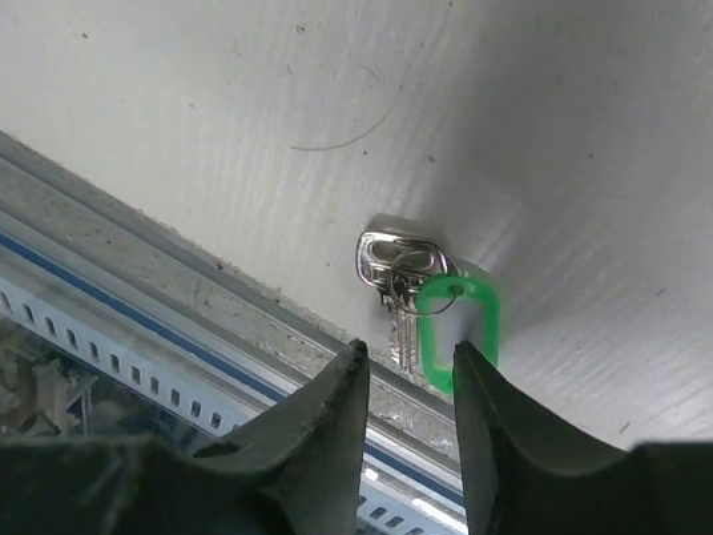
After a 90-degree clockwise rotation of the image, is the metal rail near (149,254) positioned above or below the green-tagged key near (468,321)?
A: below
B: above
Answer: B
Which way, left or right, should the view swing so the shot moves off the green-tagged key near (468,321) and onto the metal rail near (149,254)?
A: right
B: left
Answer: B
